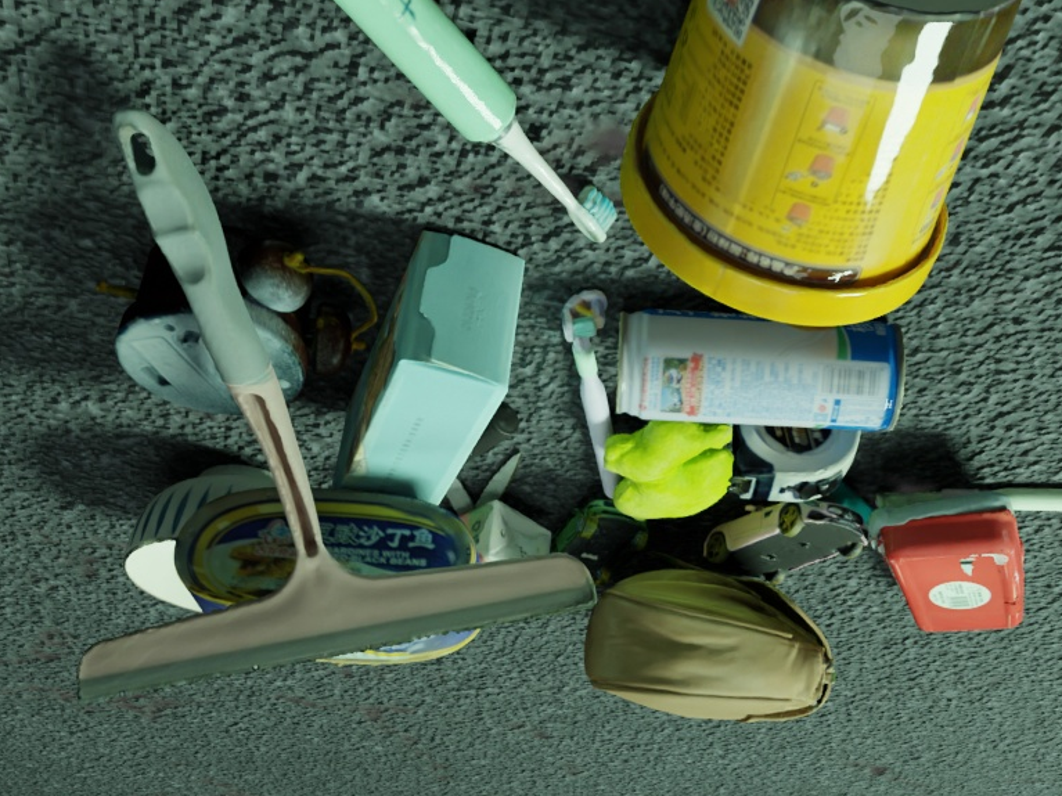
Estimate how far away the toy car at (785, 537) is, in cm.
77.3
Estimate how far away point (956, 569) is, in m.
0.76
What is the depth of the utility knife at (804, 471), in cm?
74.2
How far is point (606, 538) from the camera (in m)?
0.77
